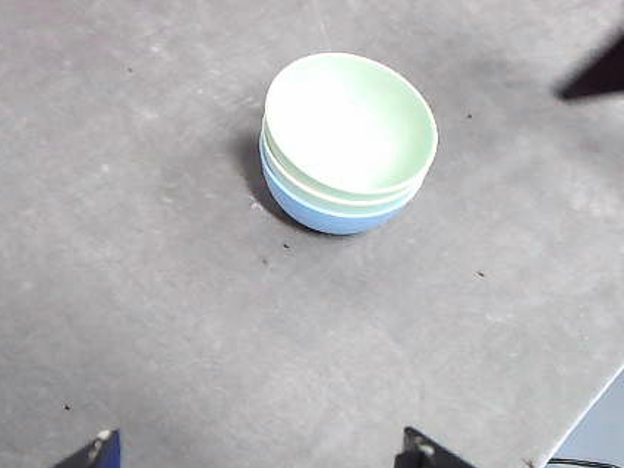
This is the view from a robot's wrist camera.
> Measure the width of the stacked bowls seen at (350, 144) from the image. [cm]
My estimate is 13.5 centimetres.
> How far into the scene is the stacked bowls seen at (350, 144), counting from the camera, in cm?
It's roughly 57.0 centimetres from the lens.
